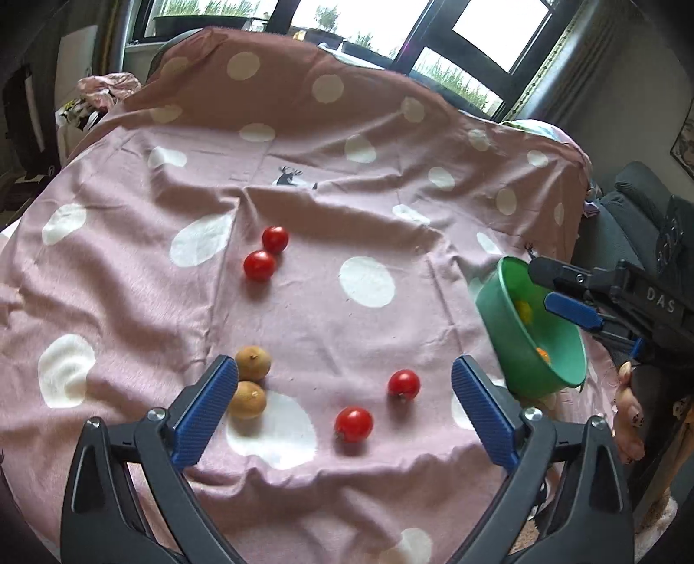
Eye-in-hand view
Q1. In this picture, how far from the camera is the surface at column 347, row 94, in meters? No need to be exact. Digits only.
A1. 0.45

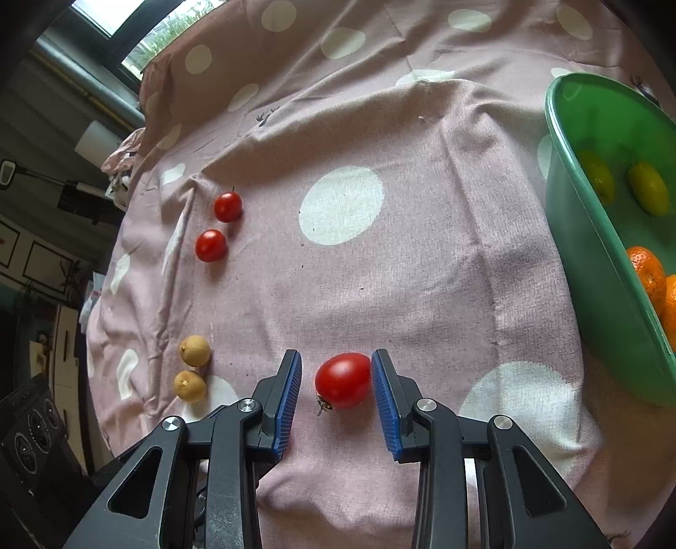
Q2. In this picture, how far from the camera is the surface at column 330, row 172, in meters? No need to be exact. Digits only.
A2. 0.20

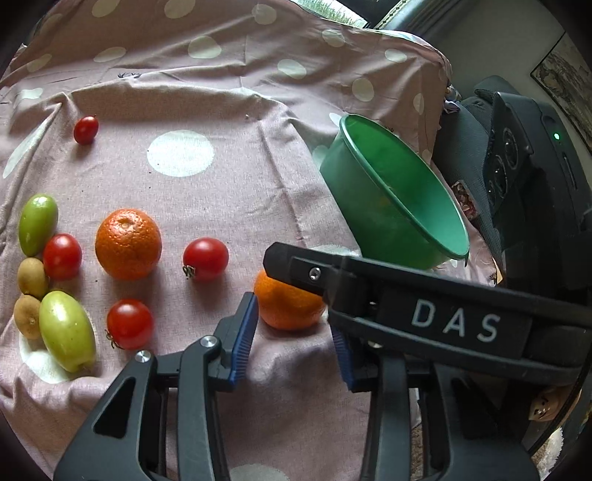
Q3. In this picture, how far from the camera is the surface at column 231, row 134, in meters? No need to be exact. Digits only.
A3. 0.22

